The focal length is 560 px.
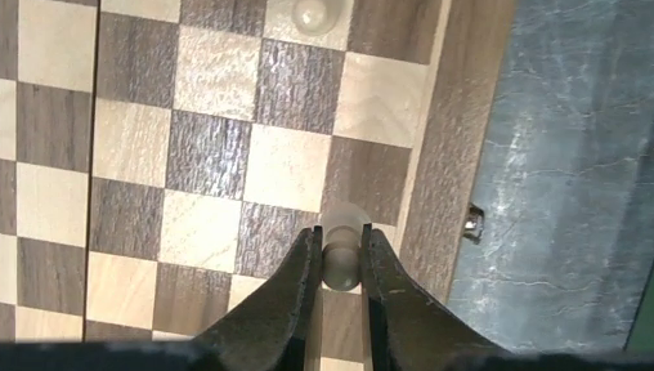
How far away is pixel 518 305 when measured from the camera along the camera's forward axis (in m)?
0.245

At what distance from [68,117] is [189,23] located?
0.058m

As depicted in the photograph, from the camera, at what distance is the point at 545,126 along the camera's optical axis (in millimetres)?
223

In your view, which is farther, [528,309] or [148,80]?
[528,309]

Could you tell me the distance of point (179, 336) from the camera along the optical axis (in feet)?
0.760

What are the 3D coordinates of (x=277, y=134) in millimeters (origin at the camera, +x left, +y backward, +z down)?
(18, -206, -19)

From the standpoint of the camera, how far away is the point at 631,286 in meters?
0.239

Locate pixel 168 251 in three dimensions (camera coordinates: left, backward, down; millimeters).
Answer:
(62, -221, 26)

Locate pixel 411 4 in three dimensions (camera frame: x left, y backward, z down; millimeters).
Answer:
(-29, -190, -63)

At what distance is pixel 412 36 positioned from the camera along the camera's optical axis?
19.3 cm

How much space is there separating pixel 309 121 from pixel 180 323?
99 mm

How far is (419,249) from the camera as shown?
21.5 centimetres

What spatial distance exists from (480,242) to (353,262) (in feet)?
0.396

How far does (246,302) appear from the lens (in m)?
0.095

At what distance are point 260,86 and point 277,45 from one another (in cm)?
1.6

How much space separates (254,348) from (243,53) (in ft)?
0.470

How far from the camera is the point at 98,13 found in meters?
0.199

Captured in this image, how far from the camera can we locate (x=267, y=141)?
207 mm

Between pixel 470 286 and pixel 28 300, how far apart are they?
0.185 meters

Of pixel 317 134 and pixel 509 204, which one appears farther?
pixel 509 204

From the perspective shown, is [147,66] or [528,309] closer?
[147,66]
